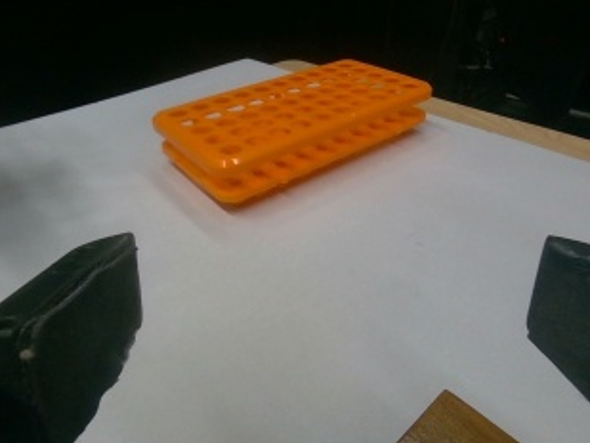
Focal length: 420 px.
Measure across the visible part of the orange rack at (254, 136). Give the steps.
Actual size ≈ 24.5 cm
Edges: (177, 164), (429, 89)
Size in the image = √((429 − 177)² + (164 − 89)²) = 263 px
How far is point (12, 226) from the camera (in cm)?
32.0
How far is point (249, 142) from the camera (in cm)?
32.2
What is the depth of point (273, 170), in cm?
33.1
